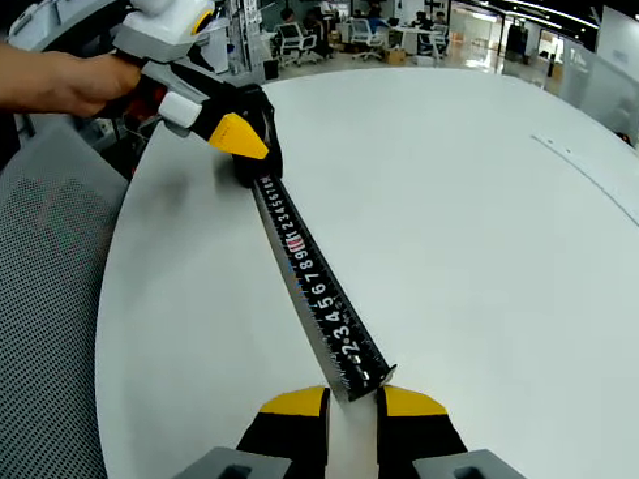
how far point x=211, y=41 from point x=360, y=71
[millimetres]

Close to 767 mm.

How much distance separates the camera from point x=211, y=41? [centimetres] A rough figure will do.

87 cm or so.

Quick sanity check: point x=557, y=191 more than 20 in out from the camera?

no

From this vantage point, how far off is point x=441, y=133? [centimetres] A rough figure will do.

About 31 cm from the camera.

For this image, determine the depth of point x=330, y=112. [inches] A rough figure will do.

Around 14 in.

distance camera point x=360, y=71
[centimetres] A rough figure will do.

Point x=360, y=71 sits about 57 cm away.

